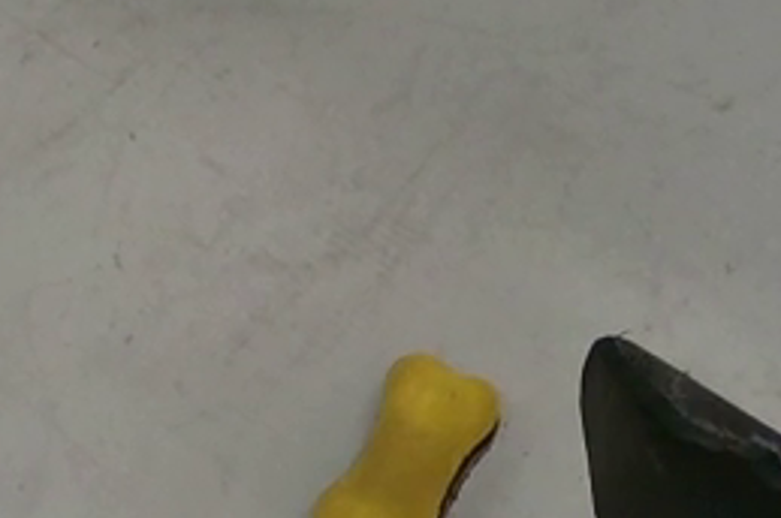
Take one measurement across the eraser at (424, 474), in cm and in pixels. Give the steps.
True size: about 3.3 cm
Endpoints: (366, 443), (456, 492)
Size in the image = sqrt((456 - 366)^2 + (492 - 443)^2) = 102 px
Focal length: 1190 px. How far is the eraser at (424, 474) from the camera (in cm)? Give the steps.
Distance from the camera = focal length * true size / size in the image = 1190 * 3.3 / 102 = 38.5 cm
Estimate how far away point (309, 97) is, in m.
0.479
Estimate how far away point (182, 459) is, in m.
0.416
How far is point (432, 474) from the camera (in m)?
0.383
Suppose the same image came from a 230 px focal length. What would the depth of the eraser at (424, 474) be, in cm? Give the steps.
Distance from the camera = focal length * true size / size in the image = 230 * 3.3 / 102 = 7.4 cm
